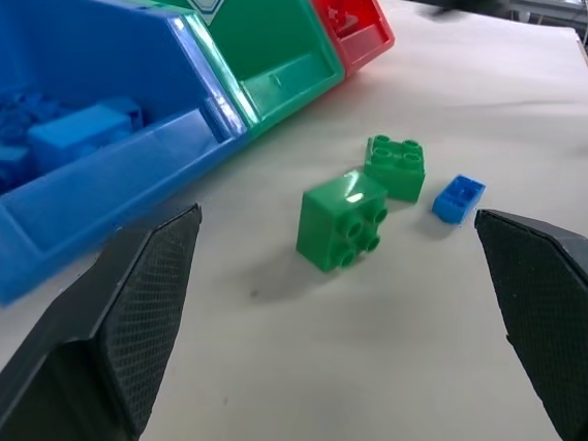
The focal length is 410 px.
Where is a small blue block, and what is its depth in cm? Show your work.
Position in the image: (452, 206)
Edges: (444, 188), (471, 209)
Span in the image = √((471 - 444)² + (209 - 188)²) = 34 px
Physical span ≈ 1.8 cm
Distance from the camera = focal length × physical span / span in the image = 410 × 1.8 / 34 = 21.7 cm
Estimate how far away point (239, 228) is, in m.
0.185
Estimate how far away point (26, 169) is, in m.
0.157
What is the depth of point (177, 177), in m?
0.160
